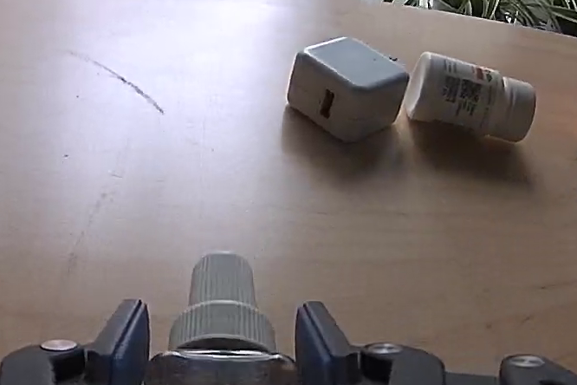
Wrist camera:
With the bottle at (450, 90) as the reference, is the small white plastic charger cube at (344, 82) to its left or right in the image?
Left

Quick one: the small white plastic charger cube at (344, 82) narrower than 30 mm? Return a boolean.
False

